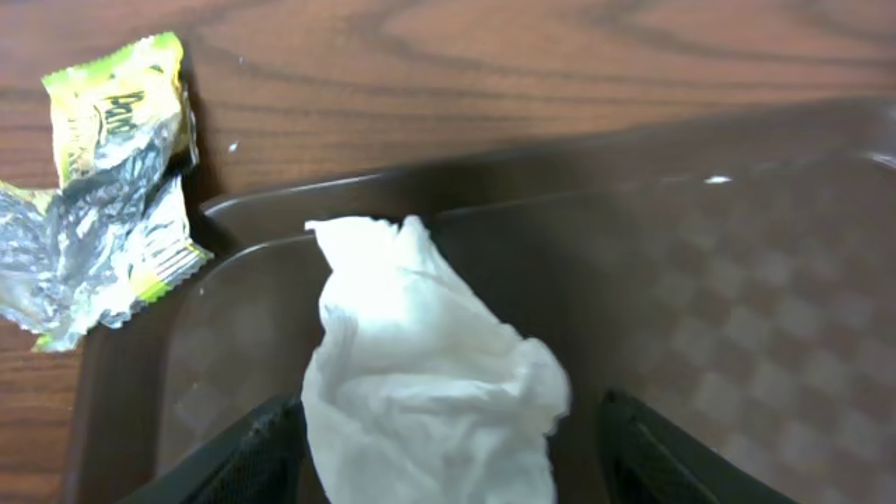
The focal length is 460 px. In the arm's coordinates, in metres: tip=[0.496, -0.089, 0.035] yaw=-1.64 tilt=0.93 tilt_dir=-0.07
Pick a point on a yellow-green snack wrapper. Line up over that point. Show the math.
Yellow-green snack wrapper: pixel (104, 182)
Spot straight below the gripper: (446, 424)
Offset right in the picture ≈ -0.112 m
Offset up in the picture ≈ 0.072 m
Picture right, in the arm's axes = (cos(yaw), sin(yaw)) = (cos(-1.64), sin(-1.64)) = (-0.069, -0.998)
Picture up, in the arm's axes = (-sin(yaw), cos(yaw)) = (0.998, -0.069)
Move = offset right * picture right + offset up * picture up = -0.112 * (-0.069, -0.998) + 0.072 * (0.998, -0.069) = (0.080, 0.107) m
Target = tip + move = (0.496, -0.089) + (0.080, 0.107) = (0.576, 0.018) m
Length of the move = sqrt(0.080^2 + 0.107^2) = 0.134 m
Lined up already (within 0.02 m)? 0.134 >= 0.02, so no
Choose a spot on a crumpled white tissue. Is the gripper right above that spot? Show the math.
Crumpled white tissue: pixel (419, 378)
Spot straight below the gripper: (446, 424)
Offset right in the picture ≈ -0.007 m
Offset up in the picture ≈ 0.011 m
Picture right, in the arm's axes = (cos(yaw), sin(yaw)) = (cos(-1.64), sin(-1.64)) = (-0.069, -0.998)
Picture up, in the arm's axes = (-sin(yaw), cos(yaw)) = (0.998, -0.069)
Move = offset right * picture right + offset up * picture up = -0.007 * (-0.069, -0.998) + 0.011 * (0.998, -0.069) = (0.011, 0.006) m
Target = tip + move = (0.496, -0.089) + (0.011, 0.006) = (0.507, -0.083) m
Length of the move = sqrt(0.011^2 + 0.006^2) = 0.013 m
Lined up (within 0.02 m)? 0.013 < 0.02, so yes
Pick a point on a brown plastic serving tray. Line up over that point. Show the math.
Brown plastic serving tray: pixel (728, 308)
Spot straight below the gripper: (446, 424)
Offset right in the picture ≈ 0.093 m
Offset up in the picture ≈ 0.038 m
Picture right, in the arm's axes = (cos(yaw), sin(yaw)) = (cos(-1.64), sin(-1.64)) = (-0.069, -0.998)
Picture up, in the arm's axes = (-sin(yaw), cos(yaw)) = (0.998, -0.069)
Move = offset right * picture right + offset up * picture up = 0.093 * (-0.069, -0.998) + 0.038 * (0.998, -0.069) = (0.032, -0.095) m
Target = tip + move = (0.496, -0.089) + (0.032, -0.095) = (0.528, -0.184) m
Length of the move = sqrt(0.032^2 + (-0.095)^2) = 0.100 m
Lined up already (within 0.02 m)? 0.100 >= 0.02, so no
